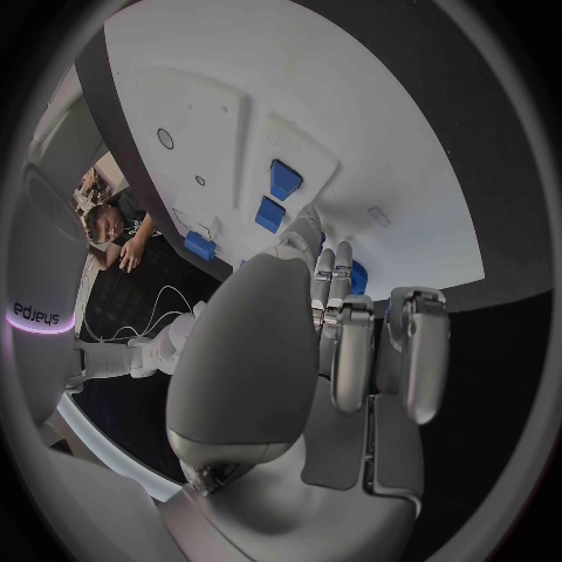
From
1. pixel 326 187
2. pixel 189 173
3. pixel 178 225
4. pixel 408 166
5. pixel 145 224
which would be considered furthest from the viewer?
pixel 145 224

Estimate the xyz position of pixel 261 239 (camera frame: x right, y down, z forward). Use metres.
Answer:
(-0.027, -0.043, 0.201)

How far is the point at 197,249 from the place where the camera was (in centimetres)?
28.4

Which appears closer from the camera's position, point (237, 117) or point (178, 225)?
point (237, 117)

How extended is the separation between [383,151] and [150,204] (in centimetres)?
46.1

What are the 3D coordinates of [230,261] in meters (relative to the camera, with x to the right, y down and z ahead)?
(-0.121, -0.035, 0.351)

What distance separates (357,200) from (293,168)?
0.169ft

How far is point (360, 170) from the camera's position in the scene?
8.5 centimetres

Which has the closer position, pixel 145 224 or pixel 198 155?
pixel 198 155

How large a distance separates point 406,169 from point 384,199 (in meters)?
0.03

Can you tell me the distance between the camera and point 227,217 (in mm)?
198

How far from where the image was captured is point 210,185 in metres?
0.14

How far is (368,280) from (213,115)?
0.20 metres

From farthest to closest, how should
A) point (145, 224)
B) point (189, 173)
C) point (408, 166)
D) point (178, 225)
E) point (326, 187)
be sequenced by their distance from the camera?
point (145, 224)
point (178, 225)
point (189, 173)
point (326, 187)
point (408, 166)

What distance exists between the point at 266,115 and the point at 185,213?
6.85 inches

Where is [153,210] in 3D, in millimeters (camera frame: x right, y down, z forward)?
(-338, -148, 317)

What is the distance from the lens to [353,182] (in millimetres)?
94

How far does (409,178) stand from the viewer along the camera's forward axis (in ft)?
0.23

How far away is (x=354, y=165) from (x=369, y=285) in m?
0.14

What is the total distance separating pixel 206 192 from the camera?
0.508ft

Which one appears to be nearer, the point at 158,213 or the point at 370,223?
the point at 370,223

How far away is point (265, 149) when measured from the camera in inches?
3.58

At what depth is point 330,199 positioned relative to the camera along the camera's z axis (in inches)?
4.52
